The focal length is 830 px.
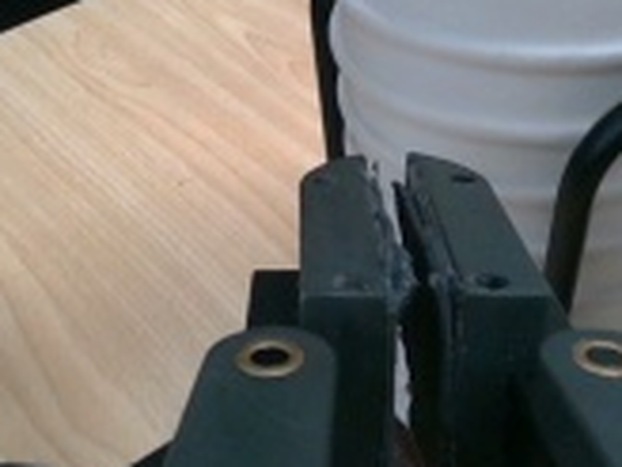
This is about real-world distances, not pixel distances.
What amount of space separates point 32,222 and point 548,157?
0.230 meters

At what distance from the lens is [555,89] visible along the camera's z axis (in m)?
0.135

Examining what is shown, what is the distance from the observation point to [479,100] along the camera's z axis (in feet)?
0.464

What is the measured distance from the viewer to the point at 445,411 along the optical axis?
3.15 inches

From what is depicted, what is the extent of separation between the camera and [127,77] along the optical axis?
1.278ft

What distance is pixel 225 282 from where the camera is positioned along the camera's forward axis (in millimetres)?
285

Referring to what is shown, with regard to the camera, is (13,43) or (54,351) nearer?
(54,351)

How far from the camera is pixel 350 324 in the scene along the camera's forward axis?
77 millimetres

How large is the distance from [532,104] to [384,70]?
2.9 centimetres

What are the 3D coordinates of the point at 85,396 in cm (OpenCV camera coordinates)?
(-6.9, 5.0, 25.7)

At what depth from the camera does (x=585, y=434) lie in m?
0.064

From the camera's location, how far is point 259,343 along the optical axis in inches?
2.86

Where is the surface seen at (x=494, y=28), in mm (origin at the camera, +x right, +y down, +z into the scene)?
(30, -34, 133)

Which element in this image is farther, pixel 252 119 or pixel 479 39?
pixel 252 119

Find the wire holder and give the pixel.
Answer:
(589, 157)

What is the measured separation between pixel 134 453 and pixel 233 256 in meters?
0.081

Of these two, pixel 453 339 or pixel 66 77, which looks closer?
pixel 453 339
